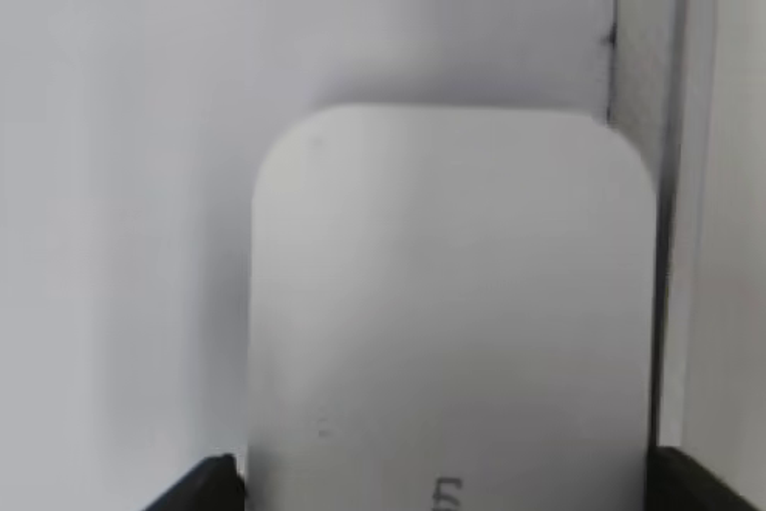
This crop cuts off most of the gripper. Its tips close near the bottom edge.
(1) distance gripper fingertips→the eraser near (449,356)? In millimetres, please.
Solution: roughly 27 mm
